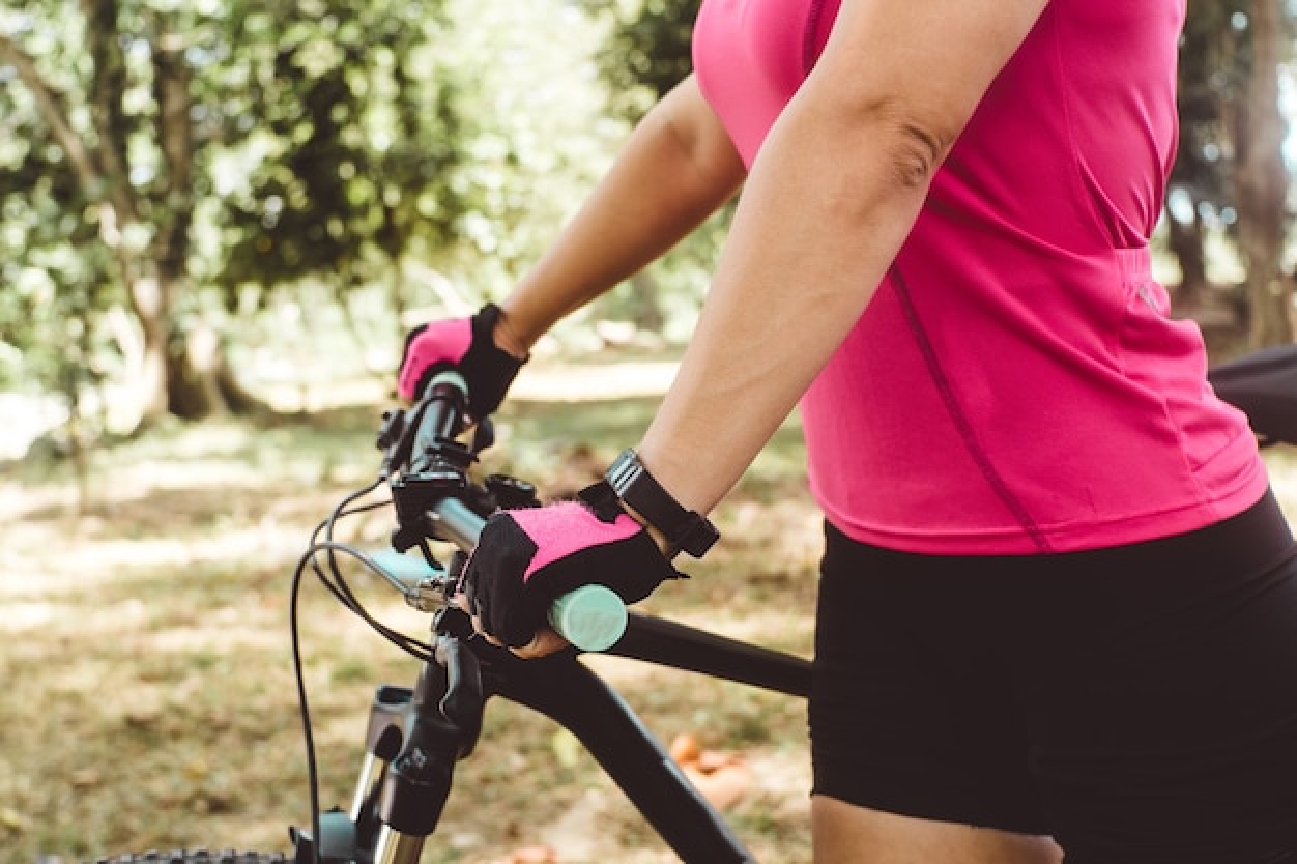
Work out how far the black wristwatch is from the camera's viewpoint. Round it.
=> 115 cm
